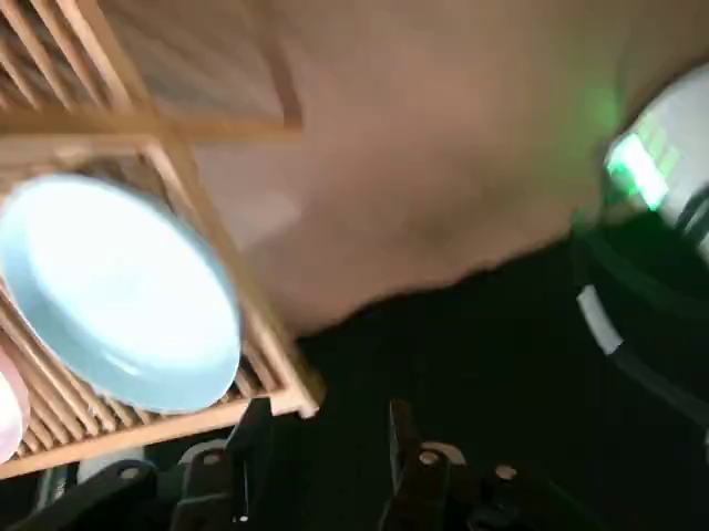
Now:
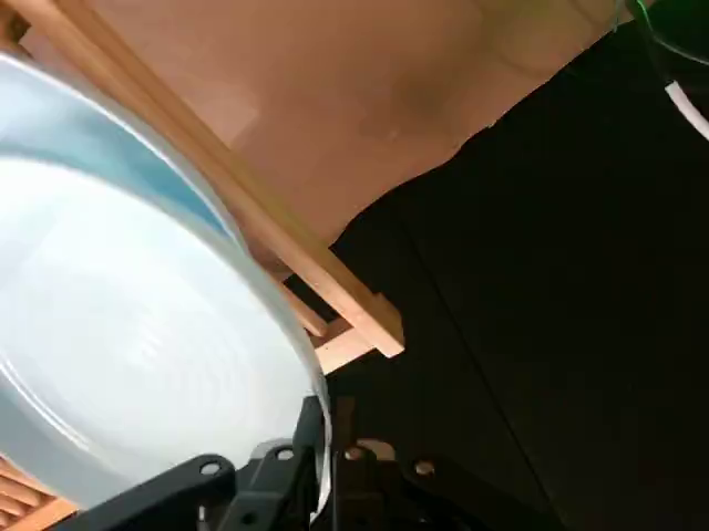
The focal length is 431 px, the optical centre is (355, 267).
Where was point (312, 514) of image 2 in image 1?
on the gripper
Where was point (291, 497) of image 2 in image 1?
on the gripper
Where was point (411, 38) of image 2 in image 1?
[424, 200]
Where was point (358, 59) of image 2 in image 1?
[381, 205]
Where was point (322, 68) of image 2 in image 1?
[354, 205]
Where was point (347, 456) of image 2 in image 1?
on the gripper
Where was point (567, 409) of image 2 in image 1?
out of view
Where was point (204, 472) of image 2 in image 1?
on the gripper
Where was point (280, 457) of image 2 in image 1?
on the gripper
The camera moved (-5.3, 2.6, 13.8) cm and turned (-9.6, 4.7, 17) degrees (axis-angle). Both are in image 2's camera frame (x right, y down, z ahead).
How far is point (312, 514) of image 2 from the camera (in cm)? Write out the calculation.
Same point in image 1: it moves with the camera, so can't triangulate
Estimated depth: about 11.8 cm
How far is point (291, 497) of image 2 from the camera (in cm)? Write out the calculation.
Same point in image 1: it moves with the camera, so can't triangulate
Estimated depth: about 9.2 cm
